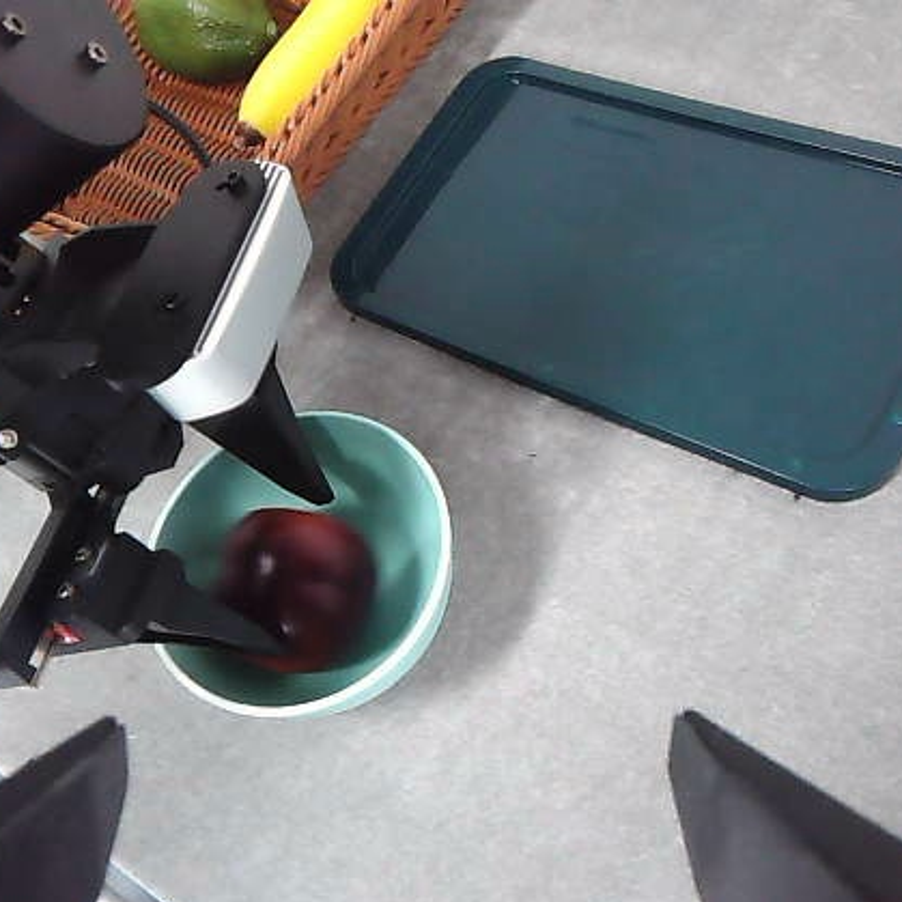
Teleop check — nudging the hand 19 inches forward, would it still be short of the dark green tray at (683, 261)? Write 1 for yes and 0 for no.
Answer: 0
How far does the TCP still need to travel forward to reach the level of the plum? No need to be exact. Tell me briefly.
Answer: Around 8 inches forward.
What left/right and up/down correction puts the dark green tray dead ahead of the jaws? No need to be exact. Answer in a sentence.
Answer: Move the gripper 5 inches right and 1 inch up.
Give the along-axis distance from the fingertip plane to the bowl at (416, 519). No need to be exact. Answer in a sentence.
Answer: The bowl is 9 inches ahead.
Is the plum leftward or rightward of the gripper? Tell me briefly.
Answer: Easy: left.
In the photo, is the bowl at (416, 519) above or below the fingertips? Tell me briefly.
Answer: The bowl at (416, 519) appears above the fingertips in the photo.
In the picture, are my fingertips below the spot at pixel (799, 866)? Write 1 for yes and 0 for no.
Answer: 0.
